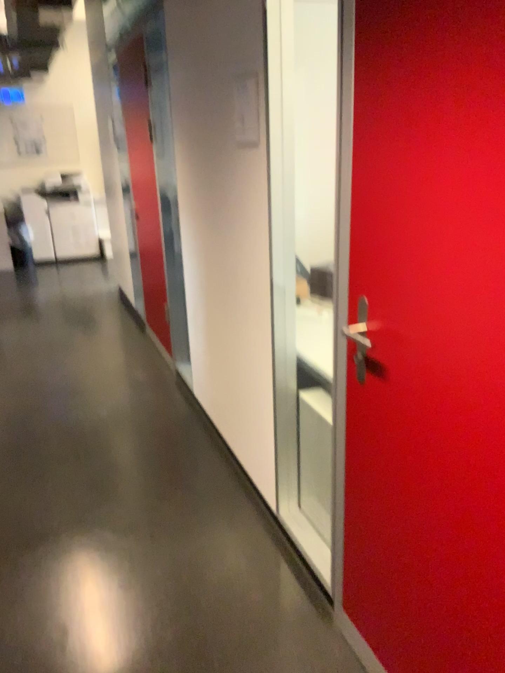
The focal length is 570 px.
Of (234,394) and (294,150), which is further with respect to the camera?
(234,394)

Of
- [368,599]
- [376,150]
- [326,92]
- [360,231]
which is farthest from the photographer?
[326,92]

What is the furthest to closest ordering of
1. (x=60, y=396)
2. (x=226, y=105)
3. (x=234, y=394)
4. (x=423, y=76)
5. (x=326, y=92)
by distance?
(x=60, y=396) > (x=234, y=394) > (x=226, y=105) > (x=326, y=92) > (x=423, y=76)

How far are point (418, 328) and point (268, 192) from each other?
85 centimetres

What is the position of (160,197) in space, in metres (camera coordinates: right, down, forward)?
(-0.62, -0.90, 3.84)

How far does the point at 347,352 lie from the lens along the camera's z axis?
1515mm

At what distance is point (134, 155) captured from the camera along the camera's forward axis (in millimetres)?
3838

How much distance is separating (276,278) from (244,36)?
0.80m

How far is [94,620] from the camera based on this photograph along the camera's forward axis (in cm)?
195

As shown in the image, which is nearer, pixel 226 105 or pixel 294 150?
pixel 294 150

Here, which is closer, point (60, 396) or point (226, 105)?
point (226, 105)

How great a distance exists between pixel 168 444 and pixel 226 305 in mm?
1025

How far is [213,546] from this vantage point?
2.29 metres

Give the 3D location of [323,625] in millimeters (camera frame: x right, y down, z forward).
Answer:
(240, 986, 1879)

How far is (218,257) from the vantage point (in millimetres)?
2512

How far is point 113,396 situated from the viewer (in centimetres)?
375

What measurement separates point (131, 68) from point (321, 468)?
9.47 feet

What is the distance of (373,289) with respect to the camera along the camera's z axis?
1357mm

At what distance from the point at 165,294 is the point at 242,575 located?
2.39 metres

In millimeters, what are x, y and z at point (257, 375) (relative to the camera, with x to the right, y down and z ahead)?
(25, 180, 2174)

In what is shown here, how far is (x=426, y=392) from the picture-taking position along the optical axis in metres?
1.21

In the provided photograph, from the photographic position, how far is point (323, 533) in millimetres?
1980

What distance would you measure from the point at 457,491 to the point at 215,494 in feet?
5.44
